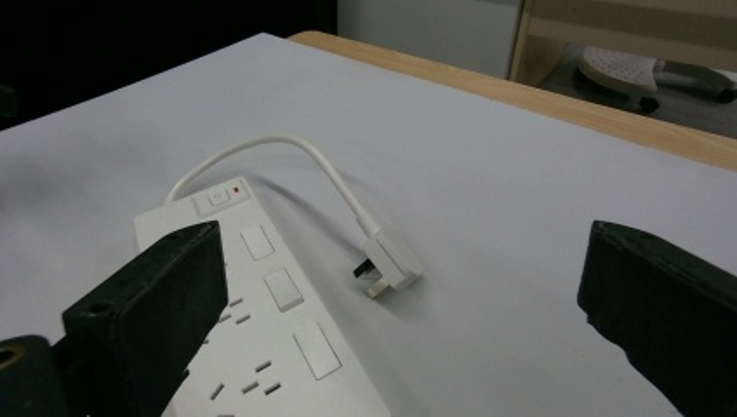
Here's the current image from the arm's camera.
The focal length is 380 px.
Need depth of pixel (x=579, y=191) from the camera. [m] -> 0.302 m.
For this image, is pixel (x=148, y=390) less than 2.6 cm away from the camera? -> No.
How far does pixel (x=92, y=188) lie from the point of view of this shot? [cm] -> Somewhere near 33.6 cm.
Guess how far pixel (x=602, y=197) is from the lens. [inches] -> I'd say 11.7 in.
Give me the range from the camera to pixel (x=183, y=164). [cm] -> Depth: 35.7 cm.
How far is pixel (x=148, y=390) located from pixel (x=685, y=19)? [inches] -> Looks like 60.6 in.
